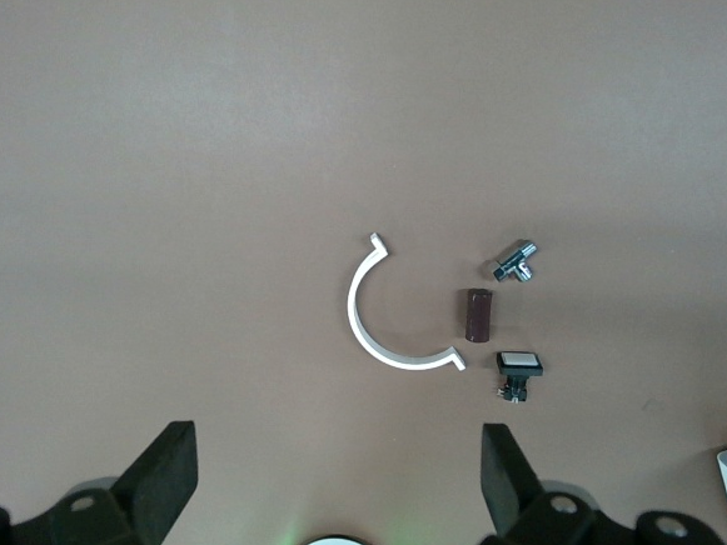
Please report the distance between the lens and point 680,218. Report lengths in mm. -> 556 mm
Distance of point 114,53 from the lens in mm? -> 563 mm
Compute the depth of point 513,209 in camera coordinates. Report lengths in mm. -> 569 mm
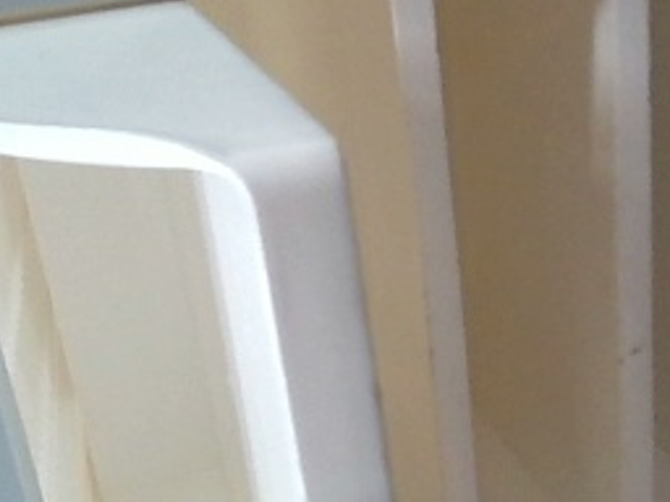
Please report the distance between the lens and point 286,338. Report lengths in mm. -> 131 mm
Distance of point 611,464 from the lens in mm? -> 351 mm
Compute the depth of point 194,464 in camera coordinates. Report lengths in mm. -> 464 mm
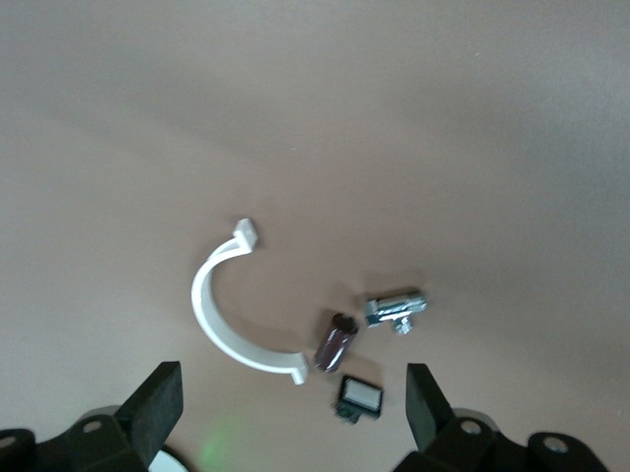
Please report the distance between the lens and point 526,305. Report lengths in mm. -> 355 mm
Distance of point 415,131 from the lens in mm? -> 300 mm
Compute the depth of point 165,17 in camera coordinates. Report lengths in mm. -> 295 mm
